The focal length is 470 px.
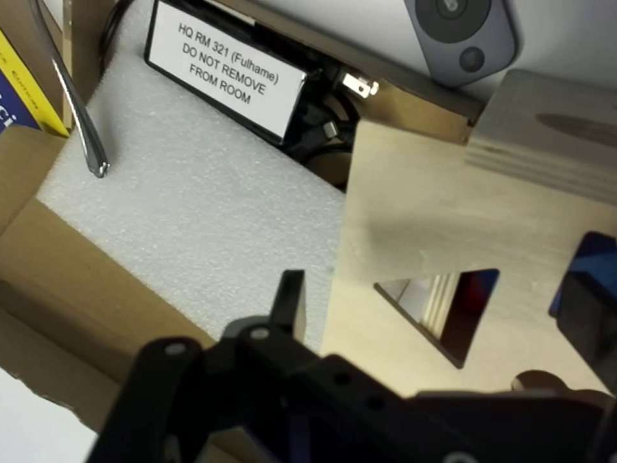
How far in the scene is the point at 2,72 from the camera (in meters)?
0.35

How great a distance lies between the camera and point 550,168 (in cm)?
14.7

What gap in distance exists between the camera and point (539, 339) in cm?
17.2

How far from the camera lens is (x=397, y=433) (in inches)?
2.91

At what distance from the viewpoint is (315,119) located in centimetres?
27.8

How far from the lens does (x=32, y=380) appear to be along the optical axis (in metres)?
0.27

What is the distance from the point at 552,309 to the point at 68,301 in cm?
28.1

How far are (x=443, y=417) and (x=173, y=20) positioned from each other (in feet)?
0.90

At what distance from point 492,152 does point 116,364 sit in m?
0.26

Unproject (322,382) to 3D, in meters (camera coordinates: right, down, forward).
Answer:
(0.003, 0.029, 0.089)

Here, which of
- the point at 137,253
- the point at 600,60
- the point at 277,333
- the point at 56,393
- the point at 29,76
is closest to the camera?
the point at 277,333

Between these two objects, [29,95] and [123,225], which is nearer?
[123,225]

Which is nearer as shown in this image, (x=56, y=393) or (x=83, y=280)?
(x=56, y=393)

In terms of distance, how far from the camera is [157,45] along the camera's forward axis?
29.7cm

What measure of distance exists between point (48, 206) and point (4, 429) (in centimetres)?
38.0

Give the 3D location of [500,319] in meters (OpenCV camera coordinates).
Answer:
(0.074, 0.034, 0.176)

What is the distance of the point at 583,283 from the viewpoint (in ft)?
0.46

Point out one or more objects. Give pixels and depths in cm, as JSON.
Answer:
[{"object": "lid", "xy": [526, 276], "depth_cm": 16.5}]
